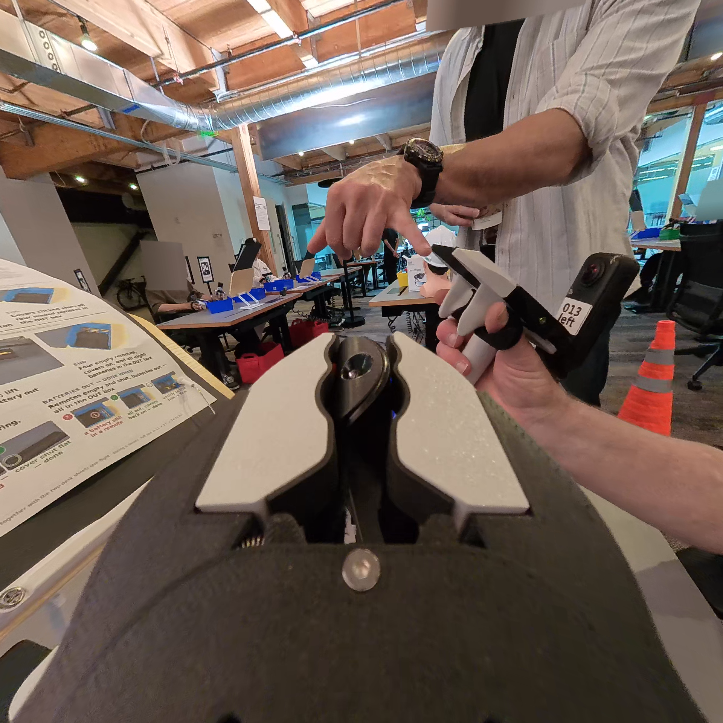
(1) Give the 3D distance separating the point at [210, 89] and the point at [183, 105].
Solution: Approximately 48.4 cm.
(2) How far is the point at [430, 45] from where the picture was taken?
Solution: Approximately 287.3 cm.
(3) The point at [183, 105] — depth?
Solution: Approximately 345.4 cm.
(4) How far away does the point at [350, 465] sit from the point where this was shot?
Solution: Approximately 10.4 cm.
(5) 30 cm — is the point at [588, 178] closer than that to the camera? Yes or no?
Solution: No.
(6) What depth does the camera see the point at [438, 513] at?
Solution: Approximately 6.4 cm.
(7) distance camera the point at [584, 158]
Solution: Approximately 42.4 cm.
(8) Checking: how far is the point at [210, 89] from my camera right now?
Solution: Approximately 367.6 cm.
